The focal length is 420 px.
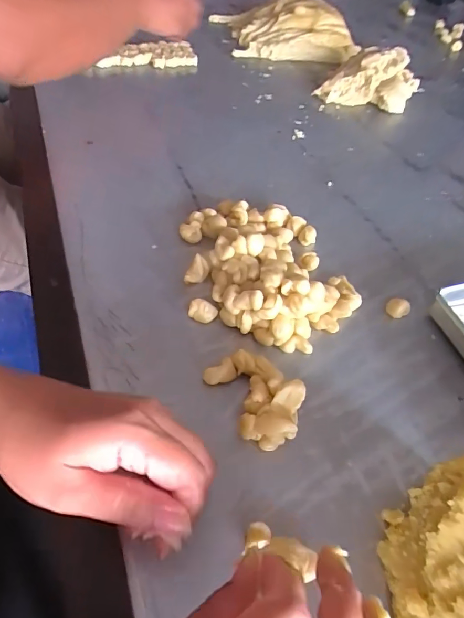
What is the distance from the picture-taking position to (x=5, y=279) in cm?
68.2

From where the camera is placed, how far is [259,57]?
2.632 ft

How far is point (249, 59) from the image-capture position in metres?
0.798

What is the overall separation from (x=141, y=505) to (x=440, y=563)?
0.551 ft

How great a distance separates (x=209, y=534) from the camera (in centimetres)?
27.1

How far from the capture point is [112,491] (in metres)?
0.218

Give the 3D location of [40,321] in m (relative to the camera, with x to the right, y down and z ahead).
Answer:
(-0.169, 0.011, 0.369)

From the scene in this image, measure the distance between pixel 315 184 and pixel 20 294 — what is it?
0.543 meters

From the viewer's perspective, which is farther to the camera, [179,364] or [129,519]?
[179,364]

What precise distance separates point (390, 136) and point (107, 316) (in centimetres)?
50.2

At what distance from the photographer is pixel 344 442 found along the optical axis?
320mm

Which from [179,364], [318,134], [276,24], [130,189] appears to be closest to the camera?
[179,364]

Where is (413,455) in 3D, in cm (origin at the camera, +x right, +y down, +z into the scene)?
(13.7, 11.1, 31.6)

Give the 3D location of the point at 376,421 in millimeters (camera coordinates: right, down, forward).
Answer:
(115, 89, 333)

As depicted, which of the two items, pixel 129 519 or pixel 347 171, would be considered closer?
pixel 129 519

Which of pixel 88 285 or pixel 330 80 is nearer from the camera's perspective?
pixel 88 285

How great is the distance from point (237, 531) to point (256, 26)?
91.8cm

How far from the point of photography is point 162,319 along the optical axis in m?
0.382

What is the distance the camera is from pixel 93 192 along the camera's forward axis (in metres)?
0.495

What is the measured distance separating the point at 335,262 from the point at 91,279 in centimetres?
24.9

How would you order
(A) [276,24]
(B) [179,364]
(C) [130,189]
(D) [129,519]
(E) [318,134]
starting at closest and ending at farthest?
1. (D) [129,519]
2. (B) [179,364]
3. (C) [130,189]
4. (E) [318,134]
5. (A) [276,24]

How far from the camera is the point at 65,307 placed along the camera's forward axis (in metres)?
0.376

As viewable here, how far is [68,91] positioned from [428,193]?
54.2 cm
